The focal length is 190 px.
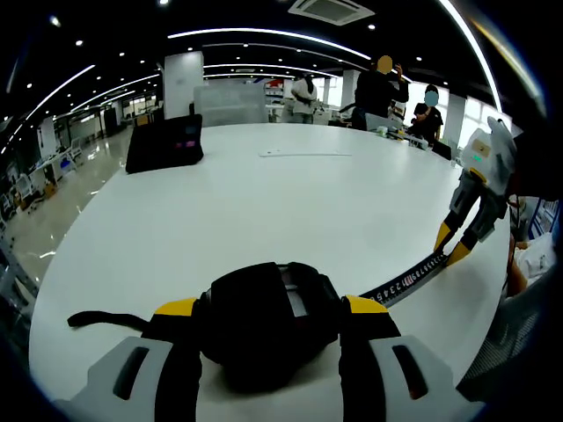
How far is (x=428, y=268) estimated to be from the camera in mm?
171

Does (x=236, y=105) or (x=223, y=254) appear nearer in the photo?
(x=223, y=254)

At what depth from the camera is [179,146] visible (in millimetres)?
413

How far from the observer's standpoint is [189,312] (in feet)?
0.252

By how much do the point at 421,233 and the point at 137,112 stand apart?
635.8cm

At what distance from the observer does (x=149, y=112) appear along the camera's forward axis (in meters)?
3.694

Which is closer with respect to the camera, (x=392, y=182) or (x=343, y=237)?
(x=343, y=237)

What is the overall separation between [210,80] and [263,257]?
6879 millimetres

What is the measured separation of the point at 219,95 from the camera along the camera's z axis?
2.996ft

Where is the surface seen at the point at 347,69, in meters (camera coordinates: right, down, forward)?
(2.442, -5.072, 4.760)

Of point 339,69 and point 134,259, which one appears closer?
point 134,259

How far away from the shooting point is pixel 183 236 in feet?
0.717

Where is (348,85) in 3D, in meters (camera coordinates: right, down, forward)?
(2.458, -4.432, 4.976)

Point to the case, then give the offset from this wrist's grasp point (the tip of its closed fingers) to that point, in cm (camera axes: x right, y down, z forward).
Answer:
[265,326], offset (-0.9, -1.0, -4.6)

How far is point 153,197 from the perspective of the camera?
29.3 cm

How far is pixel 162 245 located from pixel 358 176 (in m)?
0.425

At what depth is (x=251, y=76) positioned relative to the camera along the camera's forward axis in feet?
16.922

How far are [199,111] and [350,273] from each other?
1.118m
